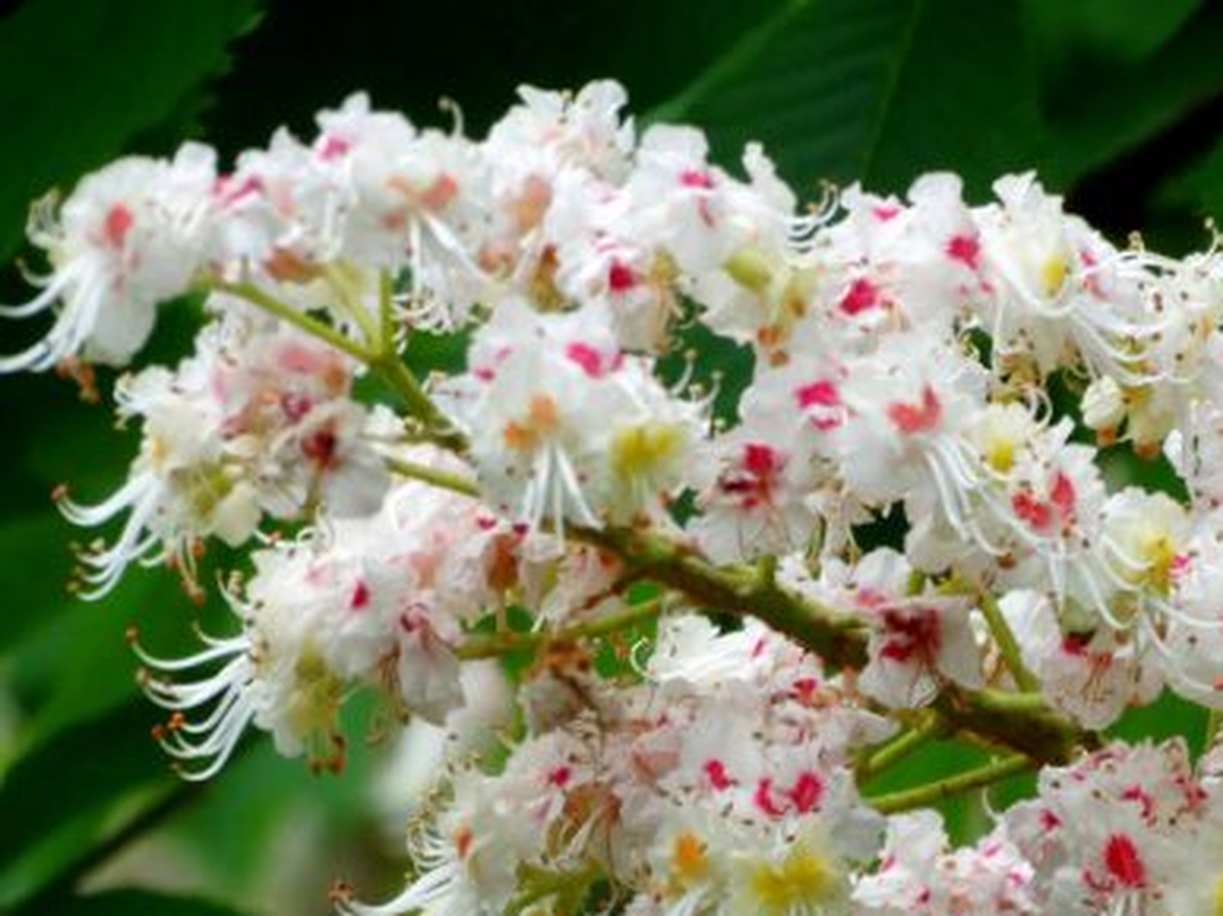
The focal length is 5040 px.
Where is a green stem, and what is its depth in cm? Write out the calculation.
Position in the image: (842, 639)
Edges: (583, 532), (1076, 753)
Span in pixels = sqrt((1076 - 583)^2 + (753 - 532)^2) = 540 px
True span ≈ 5.0 cm
Depth = focal length * true span / span in pixels = 5040 * 5.0 / 540 = 46.7 cm
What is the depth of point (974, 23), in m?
0.583
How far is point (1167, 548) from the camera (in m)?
0.465
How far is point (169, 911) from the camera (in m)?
0.670
